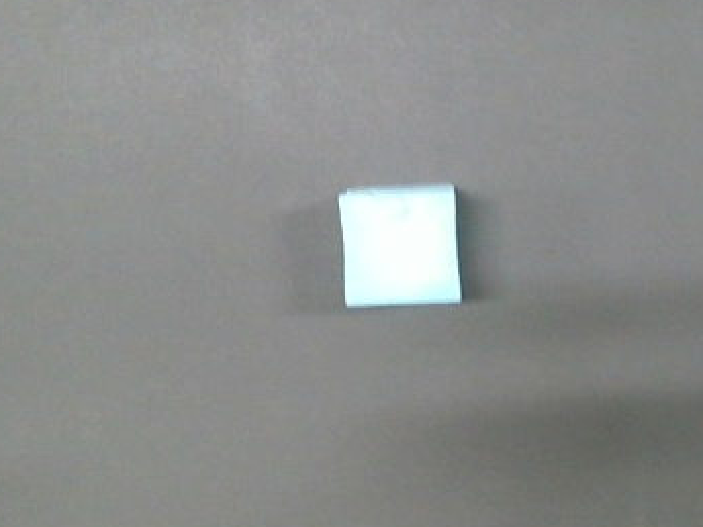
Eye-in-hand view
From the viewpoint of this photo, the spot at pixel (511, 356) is 0.474 m away.
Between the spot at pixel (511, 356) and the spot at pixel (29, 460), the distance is 0.313 m.
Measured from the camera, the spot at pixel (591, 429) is 0.475 m away.
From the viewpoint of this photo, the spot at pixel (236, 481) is 0.507 m away.
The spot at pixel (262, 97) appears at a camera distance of 0.468 m.
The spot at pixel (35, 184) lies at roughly 0.492 m from the camera.
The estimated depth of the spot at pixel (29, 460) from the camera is 0.520 m.
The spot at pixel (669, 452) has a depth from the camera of 0.472 m.
